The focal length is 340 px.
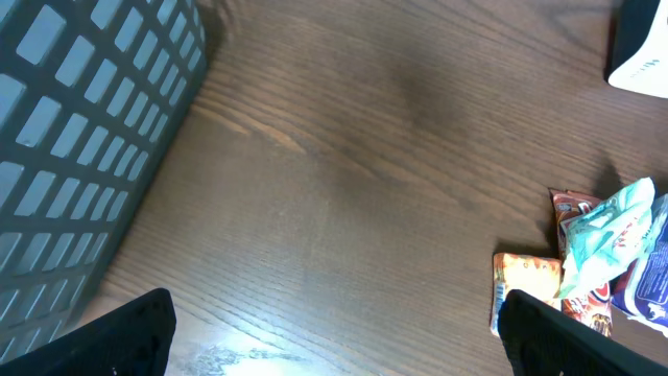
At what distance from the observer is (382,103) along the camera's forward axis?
13.98 inches

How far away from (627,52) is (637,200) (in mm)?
159

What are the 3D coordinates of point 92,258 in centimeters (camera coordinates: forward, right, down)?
(27.8, -20.2, 5.8)

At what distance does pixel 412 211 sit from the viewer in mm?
337

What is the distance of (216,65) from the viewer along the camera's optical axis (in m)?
0.36

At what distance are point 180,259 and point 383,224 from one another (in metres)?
0.20

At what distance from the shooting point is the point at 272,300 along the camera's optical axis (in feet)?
1.05

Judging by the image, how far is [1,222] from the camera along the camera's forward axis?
171mm

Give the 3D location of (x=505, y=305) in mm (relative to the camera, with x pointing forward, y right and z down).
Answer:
(94, 47, 33)

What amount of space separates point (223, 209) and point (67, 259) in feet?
0.42

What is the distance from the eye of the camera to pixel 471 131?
35.2 cm

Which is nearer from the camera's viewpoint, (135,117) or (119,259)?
(135,117)

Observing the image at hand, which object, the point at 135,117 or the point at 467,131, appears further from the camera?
the point at 467,131

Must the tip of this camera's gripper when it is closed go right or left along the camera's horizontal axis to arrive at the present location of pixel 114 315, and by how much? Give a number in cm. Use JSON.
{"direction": "left", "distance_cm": 4.8}

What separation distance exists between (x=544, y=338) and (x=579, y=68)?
15.80 inches

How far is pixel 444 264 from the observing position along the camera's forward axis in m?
0.33

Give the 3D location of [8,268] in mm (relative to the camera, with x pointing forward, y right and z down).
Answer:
(188, -184, 45)

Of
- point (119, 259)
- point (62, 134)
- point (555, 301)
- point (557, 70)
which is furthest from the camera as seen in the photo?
point (557, 70)

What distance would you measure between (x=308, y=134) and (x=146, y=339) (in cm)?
28.1

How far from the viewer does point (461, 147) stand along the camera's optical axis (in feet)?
1.14

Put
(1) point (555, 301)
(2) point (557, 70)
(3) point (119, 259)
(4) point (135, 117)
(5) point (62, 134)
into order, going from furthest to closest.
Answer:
(2) point (557, 70)
(3) point (119, 259)
(1) point (555, 301)
(4) point (135, 117)
(5) point (62, 134)

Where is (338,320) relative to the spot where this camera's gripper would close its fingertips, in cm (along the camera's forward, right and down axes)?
(22.2, 0.3, 9.0)

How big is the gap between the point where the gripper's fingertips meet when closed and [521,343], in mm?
49

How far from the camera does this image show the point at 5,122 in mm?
152

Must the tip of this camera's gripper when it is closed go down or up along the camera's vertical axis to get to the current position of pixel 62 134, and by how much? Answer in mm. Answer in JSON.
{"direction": "up", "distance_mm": 64}

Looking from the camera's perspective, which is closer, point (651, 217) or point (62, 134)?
point (62, 134)

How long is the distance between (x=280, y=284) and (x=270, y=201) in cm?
8.1
